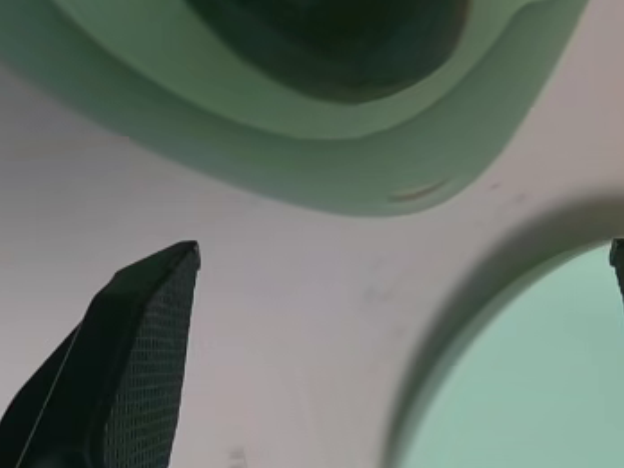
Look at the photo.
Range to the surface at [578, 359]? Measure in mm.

276 millimeters

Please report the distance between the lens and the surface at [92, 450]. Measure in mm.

81 millimeters

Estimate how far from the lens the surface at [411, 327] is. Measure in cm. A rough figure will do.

25 centimeters

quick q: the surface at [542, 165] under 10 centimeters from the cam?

no

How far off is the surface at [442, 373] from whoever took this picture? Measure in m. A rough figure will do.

0.25 meters

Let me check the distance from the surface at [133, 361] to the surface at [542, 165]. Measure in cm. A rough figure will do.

19 centimeters

